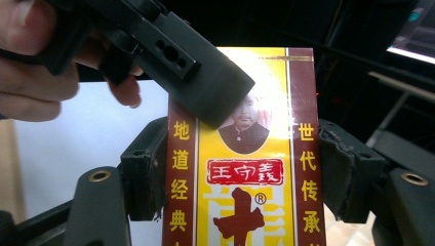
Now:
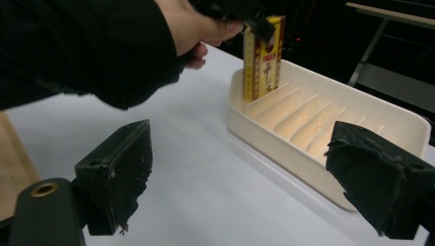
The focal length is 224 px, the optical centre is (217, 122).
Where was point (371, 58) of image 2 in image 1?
[390, 127]
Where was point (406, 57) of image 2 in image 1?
[427, 132]
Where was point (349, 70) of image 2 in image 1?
[366, 131]
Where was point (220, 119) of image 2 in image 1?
hidden
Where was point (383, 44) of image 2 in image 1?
[403, 115]
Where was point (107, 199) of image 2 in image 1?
on the gripper
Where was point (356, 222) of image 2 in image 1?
out of view
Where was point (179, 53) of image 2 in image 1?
moved
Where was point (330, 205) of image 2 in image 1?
out of view
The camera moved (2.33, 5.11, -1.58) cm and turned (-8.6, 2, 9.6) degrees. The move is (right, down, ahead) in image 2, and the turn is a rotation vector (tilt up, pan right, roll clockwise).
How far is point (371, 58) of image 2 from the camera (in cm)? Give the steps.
Same point in image 1: (390, 127)
Lens distortion: small
Without the rotation = (390, 127) rotated by (8.6, -2, -9.6) degrees = (376, 65)
Shift in y = 65 - 58 = 7 px, too small to triangulate
Estimated depth: about 150.4 cm
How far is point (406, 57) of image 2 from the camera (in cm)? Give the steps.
Same point in image 1: (427, 132)
Lens distortion: small
Without the rotation = (427, 132) rotated by (8.6, -2, -9.6) degrees = (412, 65)
Shift in y = 65 - 57 = 8 px, too small to triangulate
Estimated depth: about 141.7 cm
